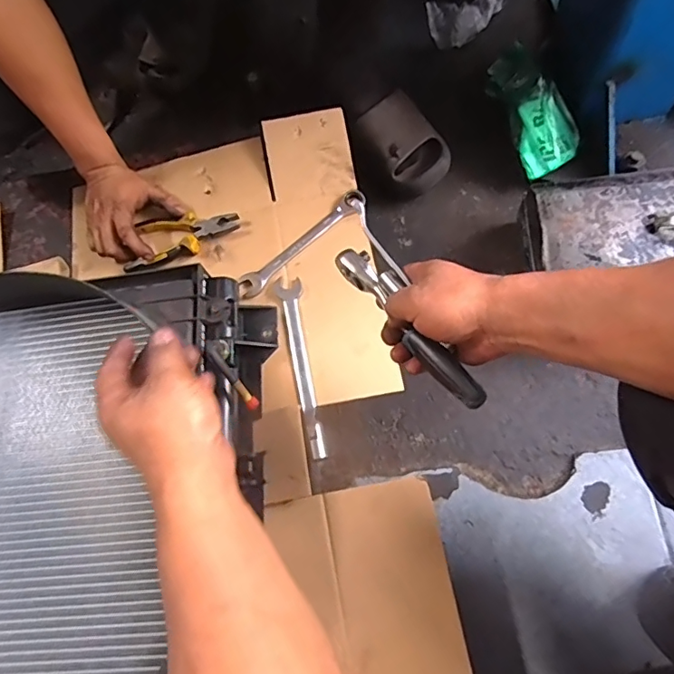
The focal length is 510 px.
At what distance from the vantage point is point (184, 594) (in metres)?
0.293

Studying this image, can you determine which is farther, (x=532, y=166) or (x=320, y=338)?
(x=532, y=166)

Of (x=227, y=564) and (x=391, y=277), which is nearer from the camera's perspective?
(x=227, y=564)

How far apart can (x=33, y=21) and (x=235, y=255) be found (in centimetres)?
35.3

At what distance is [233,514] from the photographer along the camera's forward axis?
32.8 centimetres

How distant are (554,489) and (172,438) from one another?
1.645ft

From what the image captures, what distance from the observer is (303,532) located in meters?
0.561

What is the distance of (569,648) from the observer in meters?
0.576

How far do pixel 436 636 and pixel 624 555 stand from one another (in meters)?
0.250

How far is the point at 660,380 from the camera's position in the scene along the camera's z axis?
0.315 metres

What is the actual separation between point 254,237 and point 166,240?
132mm

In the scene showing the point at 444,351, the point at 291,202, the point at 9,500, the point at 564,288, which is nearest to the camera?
the point at 564,288

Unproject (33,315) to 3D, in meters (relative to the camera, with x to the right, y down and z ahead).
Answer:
(-0.399, -0.028, 0.664)

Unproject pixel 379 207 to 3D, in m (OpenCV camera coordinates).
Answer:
(0.066, -0.203, 0.797)

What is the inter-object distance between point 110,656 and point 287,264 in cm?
48.5

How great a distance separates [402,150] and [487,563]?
583mm

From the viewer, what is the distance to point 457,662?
0.512 m

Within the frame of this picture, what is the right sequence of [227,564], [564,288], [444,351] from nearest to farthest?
1. [227,564]
2. [564,288]
3. [444,351]

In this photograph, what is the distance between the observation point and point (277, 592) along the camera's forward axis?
30.2 cm

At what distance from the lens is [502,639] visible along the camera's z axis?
584 mm

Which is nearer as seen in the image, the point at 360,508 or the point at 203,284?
the point at 360,508

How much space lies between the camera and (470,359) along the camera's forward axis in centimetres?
42.3

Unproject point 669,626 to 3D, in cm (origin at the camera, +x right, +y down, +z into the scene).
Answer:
(35.9, 31.3, 54.8)
